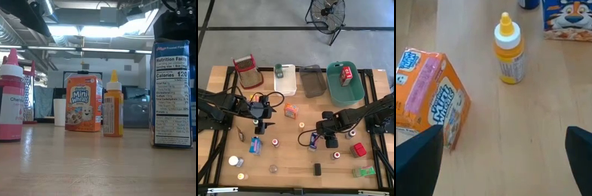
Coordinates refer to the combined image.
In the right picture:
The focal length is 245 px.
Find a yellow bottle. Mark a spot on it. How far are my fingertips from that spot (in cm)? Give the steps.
Where the fingertips would meet: pixel (503, 136), depth: about 11.0 cm
Yellow bottle: pixel (509, 50), depth: about 26.1 cm
Ahead = object depth - fingertip depth = 26.1 - 11.0 = 15.1 cm
Right of the fingertips: about 2.0 cm
Down from the fingertips: about -6.6 cm
Total distance = sqrt(ahead^2 + right^2 + down^2) = sqrt(15.1^2 + 2.0^2 + (-6.6)^2) = 16.6 cm
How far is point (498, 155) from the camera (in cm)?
29.9
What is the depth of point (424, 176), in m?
0.08
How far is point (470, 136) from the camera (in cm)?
31.4
